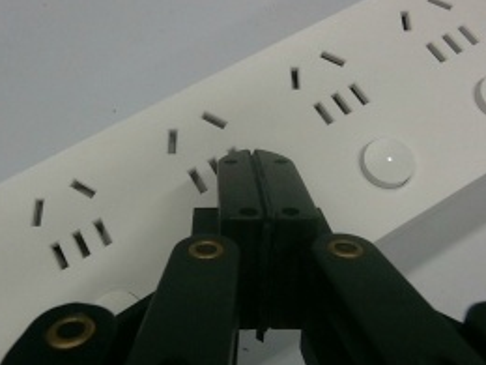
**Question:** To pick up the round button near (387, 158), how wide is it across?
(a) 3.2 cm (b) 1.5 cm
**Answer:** (b) 1.5 cm

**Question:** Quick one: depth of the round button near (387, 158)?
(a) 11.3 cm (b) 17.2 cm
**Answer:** (a) 11.3 cm

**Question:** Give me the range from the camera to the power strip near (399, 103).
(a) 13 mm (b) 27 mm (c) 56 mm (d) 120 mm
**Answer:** (d) 120 mm

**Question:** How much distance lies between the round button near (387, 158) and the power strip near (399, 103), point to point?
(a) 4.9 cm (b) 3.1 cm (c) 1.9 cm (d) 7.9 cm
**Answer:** (c) 1.9 cm

